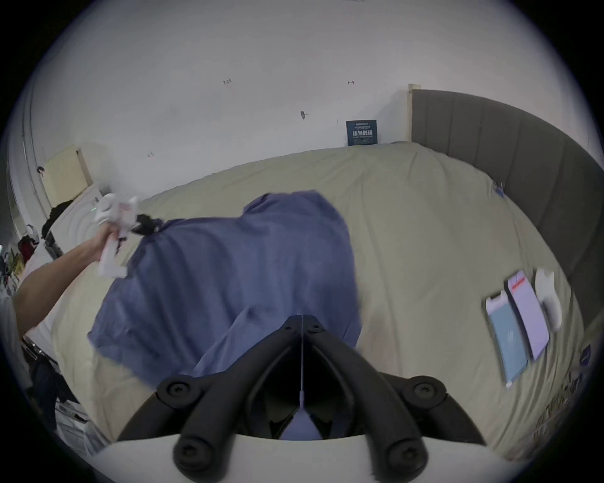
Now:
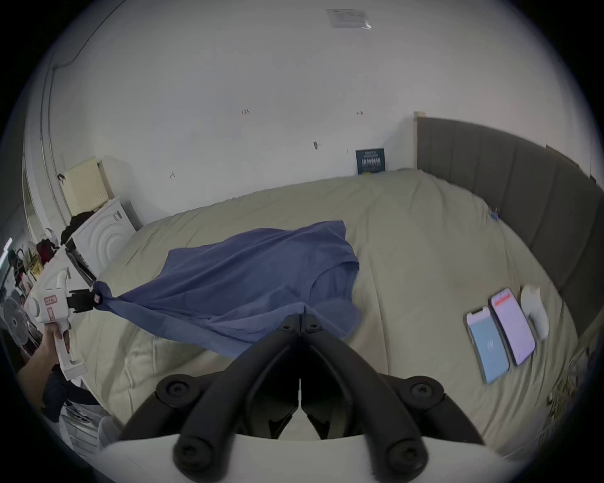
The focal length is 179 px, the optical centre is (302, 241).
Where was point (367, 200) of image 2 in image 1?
[360, 168]
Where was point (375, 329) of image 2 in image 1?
[380, 319]
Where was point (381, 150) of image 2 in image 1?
[373, 122]
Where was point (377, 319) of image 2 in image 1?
[382, 306]
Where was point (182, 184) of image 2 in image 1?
[160, 163]
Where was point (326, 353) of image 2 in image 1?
on the gripper
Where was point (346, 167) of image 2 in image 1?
[335, 138]
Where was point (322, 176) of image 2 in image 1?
[309, 148]
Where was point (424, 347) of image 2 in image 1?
[441, 341]
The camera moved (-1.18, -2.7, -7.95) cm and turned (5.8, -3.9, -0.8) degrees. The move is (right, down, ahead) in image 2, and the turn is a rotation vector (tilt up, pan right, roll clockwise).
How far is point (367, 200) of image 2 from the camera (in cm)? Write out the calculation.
In image 1: (360, 168)
Lens distortion: too large to triangulate
Estimated depth ≈ 60.3 cm
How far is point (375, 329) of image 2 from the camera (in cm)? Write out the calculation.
In image 1: (380, 319)
Lens distortion: too large to triangulate
Estimated depth ≈ 26.3 cm
